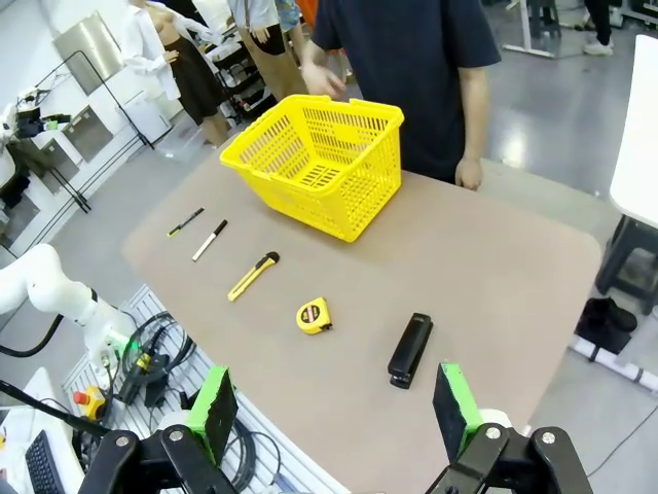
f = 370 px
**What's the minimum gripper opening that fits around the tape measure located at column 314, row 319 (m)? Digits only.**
0.060

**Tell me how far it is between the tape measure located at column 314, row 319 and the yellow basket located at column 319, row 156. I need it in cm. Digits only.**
47.5

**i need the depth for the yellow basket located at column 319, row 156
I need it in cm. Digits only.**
95.4

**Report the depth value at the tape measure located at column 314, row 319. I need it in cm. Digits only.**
65.8

